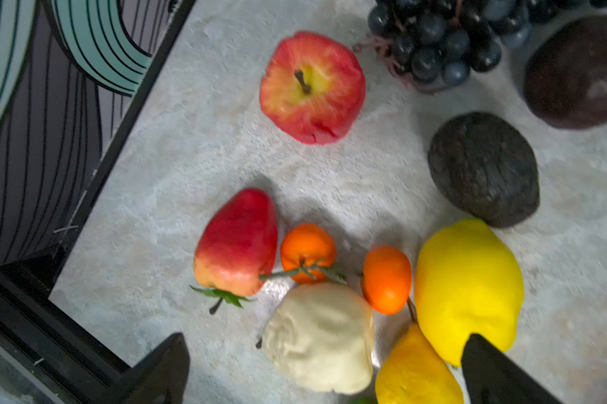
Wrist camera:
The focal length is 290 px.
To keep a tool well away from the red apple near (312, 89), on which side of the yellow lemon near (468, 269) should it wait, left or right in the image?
right
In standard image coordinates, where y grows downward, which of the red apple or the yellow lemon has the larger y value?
the yellow lemon
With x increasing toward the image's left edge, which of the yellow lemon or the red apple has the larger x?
the red apple
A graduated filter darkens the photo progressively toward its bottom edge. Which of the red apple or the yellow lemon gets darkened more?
the yellow lemon
